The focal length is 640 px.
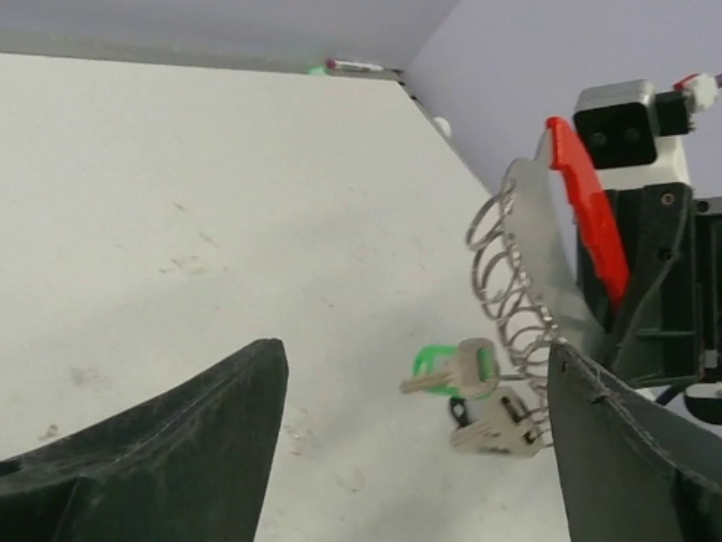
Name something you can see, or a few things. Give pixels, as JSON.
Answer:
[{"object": "silvery coil", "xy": [508, 273]}]

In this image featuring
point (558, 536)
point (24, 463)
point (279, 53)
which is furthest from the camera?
point (279, 53)

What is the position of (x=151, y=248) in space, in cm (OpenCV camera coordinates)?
(-14.4, -1.5, 46.4)

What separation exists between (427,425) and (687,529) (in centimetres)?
46.3

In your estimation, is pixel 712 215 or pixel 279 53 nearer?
pixel 712 215

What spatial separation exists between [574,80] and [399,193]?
0.33 metres

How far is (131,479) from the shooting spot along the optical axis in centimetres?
7.9

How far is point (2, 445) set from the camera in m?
0.33

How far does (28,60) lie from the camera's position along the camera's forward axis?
1.680 feet

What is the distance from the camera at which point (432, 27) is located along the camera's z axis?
3.106 ft

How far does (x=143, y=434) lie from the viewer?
3.63 inches

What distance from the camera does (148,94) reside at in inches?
22.49

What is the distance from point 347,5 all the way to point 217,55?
0.585 feet

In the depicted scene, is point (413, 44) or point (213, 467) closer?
point (213, 467)

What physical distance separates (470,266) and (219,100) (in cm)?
31.5

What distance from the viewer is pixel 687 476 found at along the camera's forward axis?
0.223 feet

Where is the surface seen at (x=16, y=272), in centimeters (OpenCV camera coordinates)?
(-19.8, 0.1, 39.3)

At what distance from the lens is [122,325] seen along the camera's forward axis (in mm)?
412
